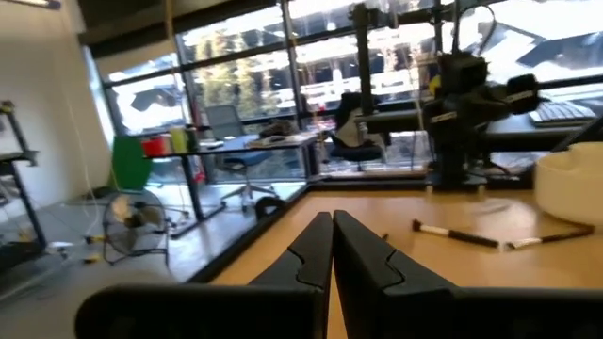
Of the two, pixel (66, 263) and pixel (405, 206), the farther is pixel (66, 263).
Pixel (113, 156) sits 14.3 feet from the camera.
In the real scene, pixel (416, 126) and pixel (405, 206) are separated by 1.4 feet, point to point.
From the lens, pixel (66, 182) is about 13.5 feet away.
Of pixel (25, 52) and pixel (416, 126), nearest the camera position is pixel (416, 126).
